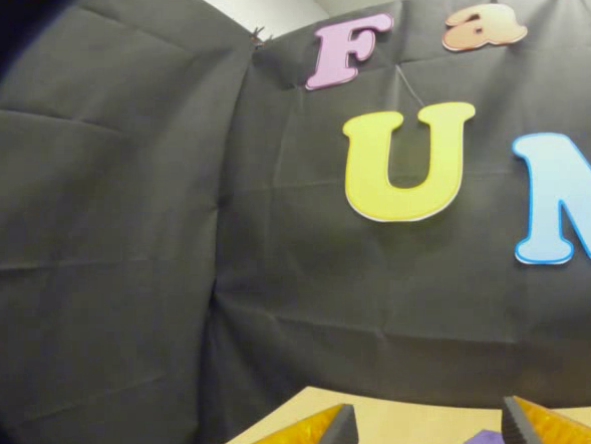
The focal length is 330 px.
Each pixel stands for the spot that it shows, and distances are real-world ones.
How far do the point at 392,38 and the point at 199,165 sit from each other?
2.831 ft

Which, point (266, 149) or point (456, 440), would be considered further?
point (266, 149)

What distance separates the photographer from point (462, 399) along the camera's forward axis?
57.5 cm

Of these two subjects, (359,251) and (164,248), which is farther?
(164,248)

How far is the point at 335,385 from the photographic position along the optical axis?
2.649ft

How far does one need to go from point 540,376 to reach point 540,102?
2.478 feet

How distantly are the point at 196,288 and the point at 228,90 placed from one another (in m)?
0.940

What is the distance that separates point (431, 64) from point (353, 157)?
1.332 ft

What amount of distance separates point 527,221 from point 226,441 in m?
1.440

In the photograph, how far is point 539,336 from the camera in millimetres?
486

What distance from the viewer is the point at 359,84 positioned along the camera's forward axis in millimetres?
962

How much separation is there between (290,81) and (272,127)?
0.763ft

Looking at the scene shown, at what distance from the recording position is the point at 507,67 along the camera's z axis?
640mm

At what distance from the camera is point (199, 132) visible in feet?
4.026

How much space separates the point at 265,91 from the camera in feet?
4.143

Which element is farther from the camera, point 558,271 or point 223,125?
point 223,125

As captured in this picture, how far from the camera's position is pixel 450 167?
27.51 inches

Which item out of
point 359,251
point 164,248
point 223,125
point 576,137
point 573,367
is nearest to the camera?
point 573,367

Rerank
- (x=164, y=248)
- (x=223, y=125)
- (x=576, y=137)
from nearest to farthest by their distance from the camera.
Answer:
(x=576, y=137), (x=164, y=248), (x=223, y=125)

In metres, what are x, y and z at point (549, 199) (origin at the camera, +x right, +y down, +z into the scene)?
(0.517, -0.072, 0.515)

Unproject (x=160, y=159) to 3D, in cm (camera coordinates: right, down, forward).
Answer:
(-51.5, -25.9, 108.4)

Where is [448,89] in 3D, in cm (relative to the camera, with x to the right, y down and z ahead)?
(37.8, -43.3, 75.4)

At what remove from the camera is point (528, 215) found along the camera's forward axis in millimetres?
551
